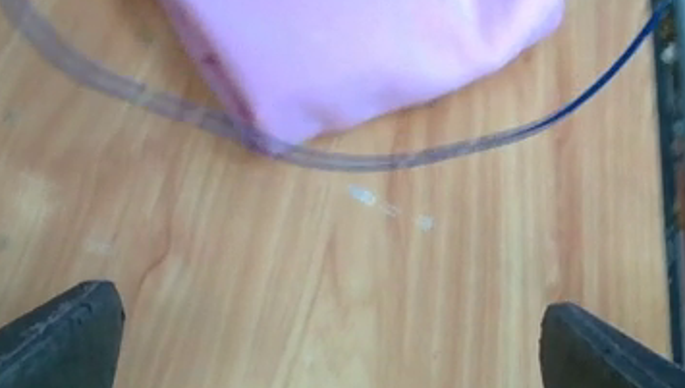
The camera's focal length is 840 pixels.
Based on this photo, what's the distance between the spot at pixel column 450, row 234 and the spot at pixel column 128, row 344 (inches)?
About 6.0in.
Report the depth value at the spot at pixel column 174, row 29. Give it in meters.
About 0.327m.
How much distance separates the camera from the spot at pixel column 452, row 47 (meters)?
About 0.376m.
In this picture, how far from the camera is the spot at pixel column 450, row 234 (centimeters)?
About 35.7cm.
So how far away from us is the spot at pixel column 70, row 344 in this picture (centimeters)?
About 12.3cm.
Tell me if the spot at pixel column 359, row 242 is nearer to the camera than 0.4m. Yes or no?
Yes.
